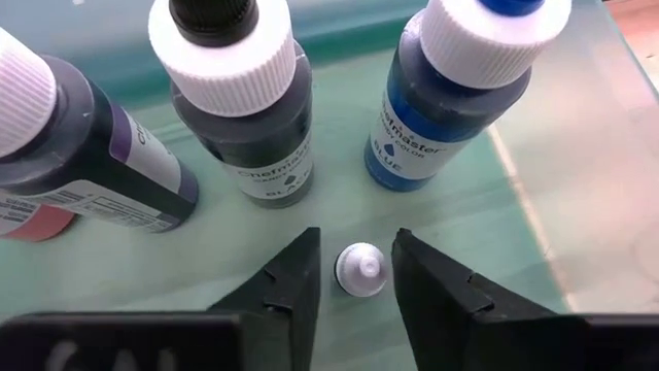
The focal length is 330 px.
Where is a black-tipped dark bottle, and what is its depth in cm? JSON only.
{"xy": [230, 53], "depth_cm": 6.1}
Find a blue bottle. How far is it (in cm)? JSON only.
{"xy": [472, 42], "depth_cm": 6.7}
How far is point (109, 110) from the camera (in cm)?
8.7
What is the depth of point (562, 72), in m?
0.175
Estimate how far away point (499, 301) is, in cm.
6.3
